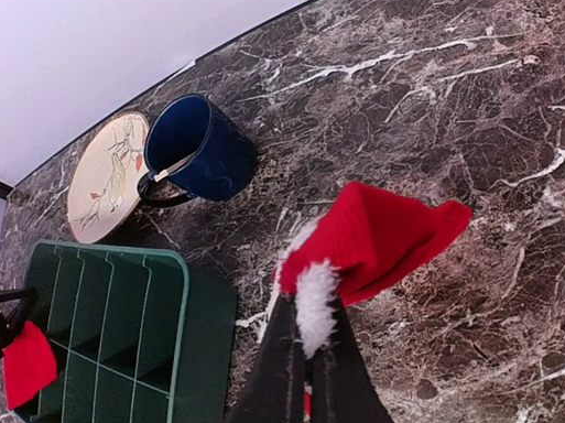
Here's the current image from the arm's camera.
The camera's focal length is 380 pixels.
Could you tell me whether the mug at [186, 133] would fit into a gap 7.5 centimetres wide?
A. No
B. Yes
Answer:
A. No
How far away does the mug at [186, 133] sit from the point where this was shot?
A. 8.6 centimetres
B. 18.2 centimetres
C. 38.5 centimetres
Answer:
C. 38.5 centimetres
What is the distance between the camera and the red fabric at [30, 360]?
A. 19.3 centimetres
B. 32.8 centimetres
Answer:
B. 32.8 centimetres
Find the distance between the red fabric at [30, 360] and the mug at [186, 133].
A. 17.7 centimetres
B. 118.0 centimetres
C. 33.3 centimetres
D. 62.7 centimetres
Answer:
C. 33.3 centimetres
